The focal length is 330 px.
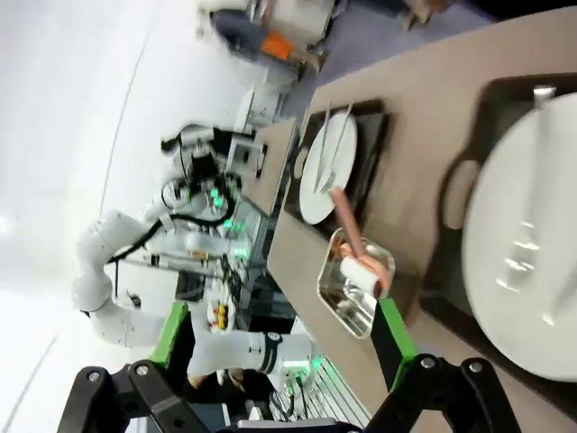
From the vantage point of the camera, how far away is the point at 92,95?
3666mm

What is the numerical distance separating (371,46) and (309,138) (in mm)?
2232

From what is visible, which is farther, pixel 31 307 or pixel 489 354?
pixel 31 307

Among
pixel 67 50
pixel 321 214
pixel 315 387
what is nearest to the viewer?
pixel 321 214

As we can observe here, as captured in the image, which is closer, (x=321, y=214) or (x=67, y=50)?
(x=321, y=214)

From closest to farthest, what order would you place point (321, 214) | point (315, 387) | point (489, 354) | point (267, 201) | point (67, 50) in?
point (489, 354) → point (321, 214) → point (315, 387) → point (267, 201) → point (67, 50)

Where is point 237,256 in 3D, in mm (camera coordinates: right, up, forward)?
(-337, -223, 2089)

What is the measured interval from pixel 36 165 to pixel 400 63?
476.5 centimetres

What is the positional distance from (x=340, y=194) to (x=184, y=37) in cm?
462.4

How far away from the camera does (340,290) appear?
22.37 inches

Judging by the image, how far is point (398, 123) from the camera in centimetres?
53.0

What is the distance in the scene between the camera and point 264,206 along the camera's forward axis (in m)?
2.16

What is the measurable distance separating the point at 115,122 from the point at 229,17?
80.92 inches

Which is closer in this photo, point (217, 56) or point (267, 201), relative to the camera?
point (267, 201)

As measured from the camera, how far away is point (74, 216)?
3828 millimetres

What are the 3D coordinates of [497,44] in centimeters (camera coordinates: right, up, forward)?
(27.9, 23.9, 32.6)

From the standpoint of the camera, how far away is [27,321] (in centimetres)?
347.4

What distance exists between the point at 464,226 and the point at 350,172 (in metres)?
0.30

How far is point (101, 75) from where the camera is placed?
143.90 inches

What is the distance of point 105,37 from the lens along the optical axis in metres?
3.55

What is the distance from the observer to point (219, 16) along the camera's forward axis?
3215 millimetres

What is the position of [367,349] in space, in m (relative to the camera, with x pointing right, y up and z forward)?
(0.124, -0.202, 0.481)

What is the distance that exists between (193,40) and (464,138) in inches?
183.79
